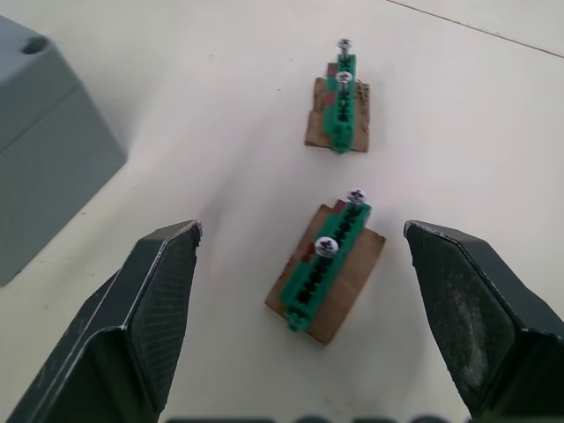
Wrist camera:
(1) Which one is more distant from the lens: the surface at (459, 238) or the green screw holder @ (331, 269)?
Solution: The green screw holder @ (331, 269)
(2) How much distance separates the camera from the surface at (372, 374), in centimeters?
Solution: Around 10.9 cm
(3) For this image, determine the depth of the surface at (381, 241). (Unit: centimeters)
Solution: Around 12.6 cm
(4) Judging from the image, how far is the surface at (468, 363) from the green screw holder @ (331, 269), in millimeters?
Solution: Around 48 mm
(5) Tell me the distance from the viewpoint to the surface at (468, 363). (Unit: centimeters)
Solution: Around 6.9 cm
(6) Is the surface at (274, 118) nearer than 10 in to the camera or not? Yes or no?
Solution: Yes
